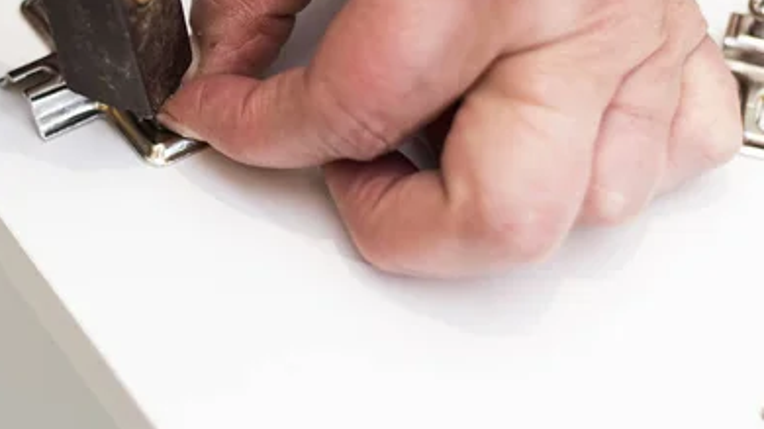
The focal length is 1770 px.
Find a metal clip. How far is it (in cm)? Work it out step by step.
Position in the image: (83, 108)
Edge pixels: (22, 65), (175, 161)
Span in pixels = √((175 - 22)² + (161 - 65)²) = 181 px
Actual span ≈ 4.2 cm
Distance = focal length × actual span / span in pixels = 1770 × 4.2 / 181 = 41.1 cm
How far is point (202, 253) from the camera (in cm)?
38.5
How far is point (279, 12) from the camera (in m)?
0.40
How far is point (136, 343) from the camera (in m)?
0.37
